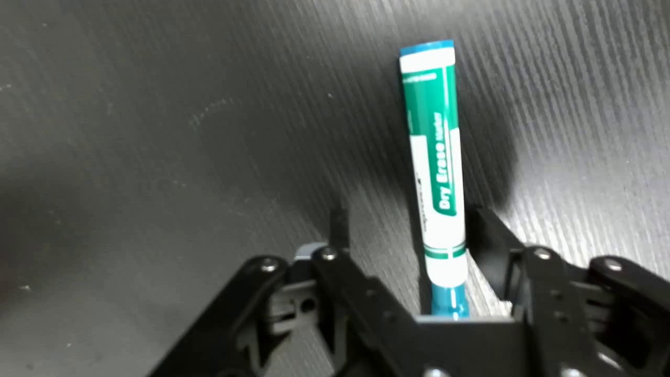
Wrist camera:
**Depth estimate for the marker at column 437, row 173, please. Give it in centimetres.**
15.1 cm.

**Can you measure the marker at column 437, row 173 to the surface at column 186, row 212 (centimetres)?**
11.4 cm.

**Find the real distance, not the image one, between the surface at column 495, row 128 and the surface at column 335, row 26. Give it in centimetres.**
7.7 cm.

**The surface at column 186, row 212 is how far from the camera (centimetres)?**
17.8 cm.

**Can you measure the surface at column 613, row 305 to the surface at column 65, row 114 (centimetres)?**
21.9 cm.

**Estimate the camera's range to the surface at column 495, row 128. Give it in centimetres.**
15.8 cm.

